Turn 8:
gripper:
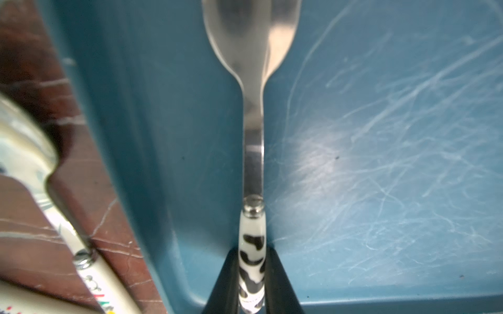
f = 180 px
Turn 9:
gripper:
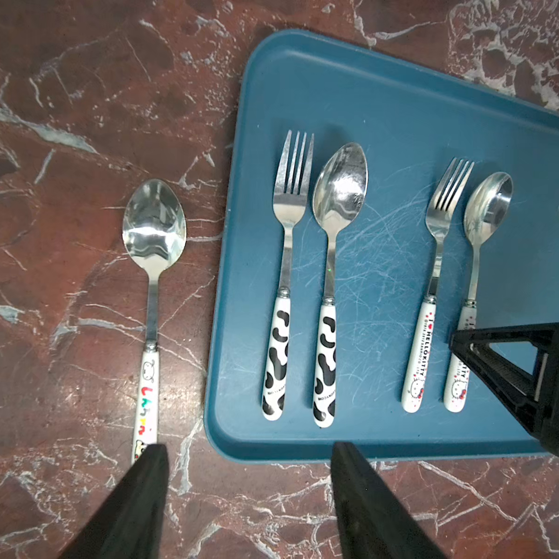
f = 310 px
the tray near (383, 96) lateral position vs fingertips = Right: 0.095 metres
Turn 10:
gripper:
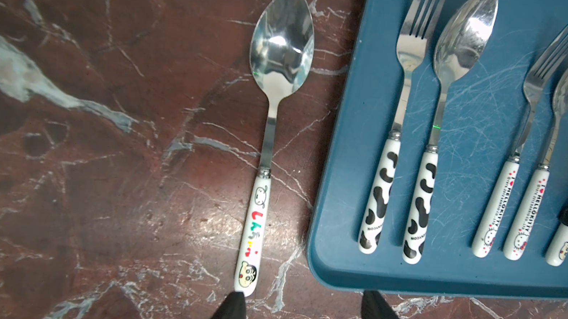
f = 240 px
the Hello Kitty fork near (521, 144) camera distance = 0.203 metres
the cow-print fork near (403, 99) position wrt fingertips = Right: 0.069 metres / up: 0.050 metres / forward: 0.103 metres
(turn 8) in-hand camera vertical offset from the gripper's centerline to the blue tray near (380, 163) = Up: 0.055 metres
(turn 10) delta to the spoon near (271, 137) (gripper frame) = Left: 0.020 metres / up: 0.032 metres / forward: 0.084 metres
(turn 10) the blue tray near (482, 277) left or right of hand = Right
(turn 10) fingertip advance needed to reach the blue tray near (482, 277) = 0.103 metres
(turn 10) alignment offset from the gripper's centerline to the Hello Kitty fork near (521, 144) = Right: 0.185 metres / up: 0.010 metres
